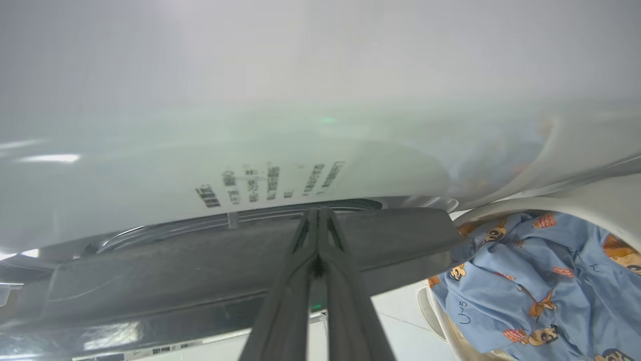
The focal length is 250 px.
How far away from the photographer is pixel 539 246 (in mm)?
254

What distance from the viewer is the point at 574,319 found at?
23.7 cm

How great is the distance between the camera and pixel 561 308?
0.821 ft

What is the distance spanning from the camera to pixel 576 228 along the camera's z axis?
22.1 centimetres

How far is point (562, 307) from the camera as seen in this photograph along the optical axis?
25.0 centimetres
